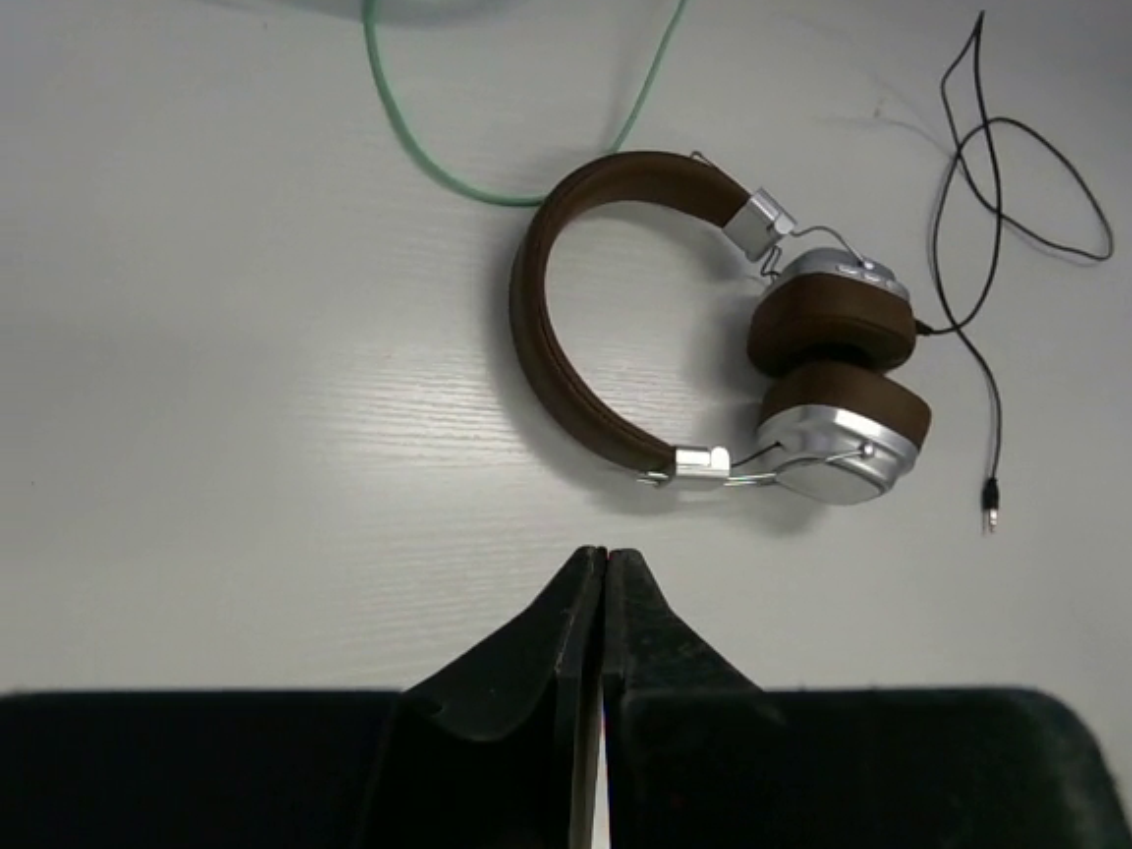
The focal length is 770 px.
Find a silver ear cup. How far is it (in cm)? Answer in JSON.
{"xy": [810, 435], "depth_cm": 34.7}
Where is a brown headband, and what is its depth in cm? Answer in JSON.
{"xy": [688, 185], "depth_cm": 37.1}
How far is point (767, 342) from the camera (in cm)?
37.7
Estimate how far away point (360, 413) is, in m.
0.31
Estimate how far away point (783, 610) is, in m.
0.38
